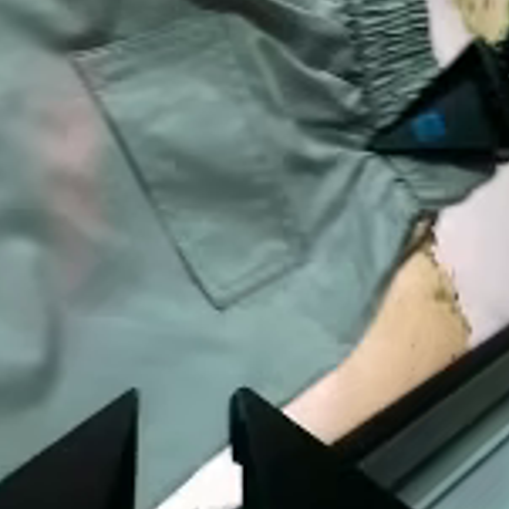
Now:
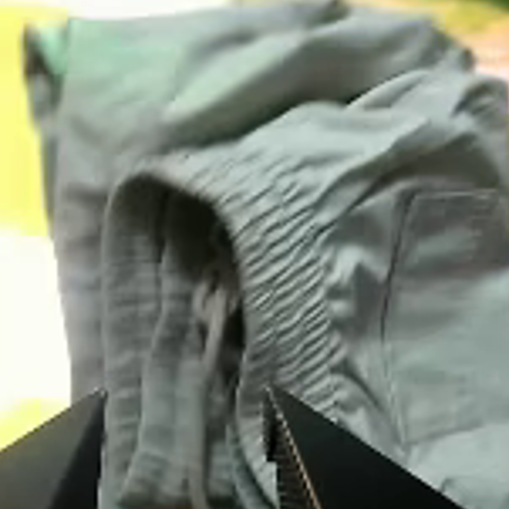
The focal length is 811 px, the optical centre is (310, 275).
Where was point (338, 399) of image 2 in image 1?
hidden
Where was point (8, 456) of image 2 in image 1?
on the gripper
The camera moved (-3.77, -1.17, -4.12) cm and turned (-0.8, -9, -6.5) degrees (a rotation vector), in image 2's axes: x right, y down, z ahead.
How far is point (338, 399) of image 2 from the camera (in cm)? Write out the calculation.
Match in image 1: hidden, so can't triangulate
Depth ≈ 36.0 cm
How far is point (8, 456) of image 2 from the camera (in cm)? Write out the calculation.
Match in image 1: it moves with the camera, so can't triangulate
Depth ≈ 12.3 cm
